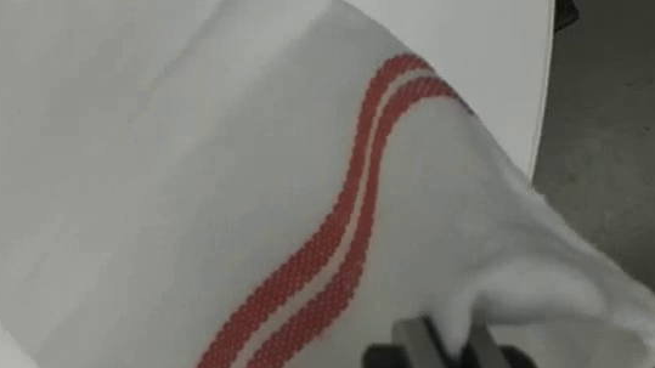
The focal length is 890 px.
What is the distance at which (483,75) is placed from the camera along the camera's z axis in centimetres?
38.9

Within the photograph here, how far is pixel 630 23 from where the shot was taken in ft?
3.880

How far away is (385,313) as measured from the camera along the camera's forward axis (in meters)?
0.179

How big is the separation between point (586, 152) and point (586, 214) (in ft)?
0.264

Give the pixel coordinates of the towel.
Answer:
(44,88)

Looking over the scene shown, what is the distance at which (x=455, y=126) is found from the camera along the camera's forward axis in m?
0.185

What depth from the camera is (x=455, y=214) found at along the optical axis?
0.180 metres

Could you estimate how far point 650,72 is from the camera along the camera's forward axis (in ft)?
3.892

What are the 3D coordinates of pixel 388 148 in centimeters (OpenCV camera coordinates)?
(1.2, -0.7, 18.9)

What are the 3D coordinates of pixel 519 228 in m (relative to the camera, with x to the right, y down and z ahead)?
(0.037, 0.009, 0.177)

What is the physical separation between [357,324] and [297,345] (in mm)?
14

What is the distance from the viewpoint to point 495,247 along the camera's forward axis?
17.5 centimetres

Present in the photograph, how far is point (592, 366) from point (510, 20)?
240mm

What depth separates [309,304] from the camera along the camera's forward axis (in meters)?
0.188

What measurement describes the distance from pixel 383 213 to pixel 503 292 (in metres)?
0.030
